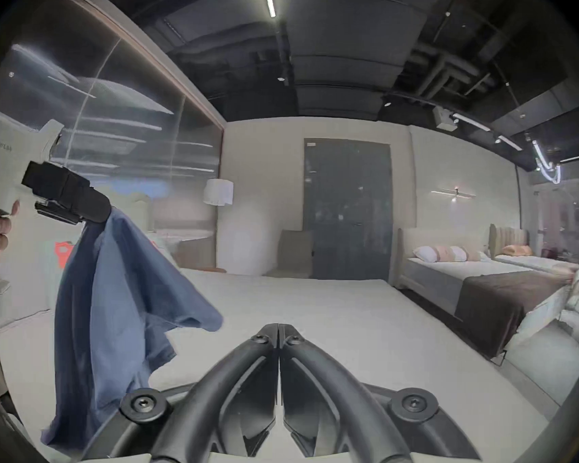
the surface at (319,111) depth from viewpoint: 276 cm
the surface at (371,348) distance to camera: 47 cm
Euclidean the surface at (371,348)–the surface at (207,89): 461 cm
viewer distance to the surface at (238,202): 297 cm
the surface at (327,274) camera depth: 289 cm
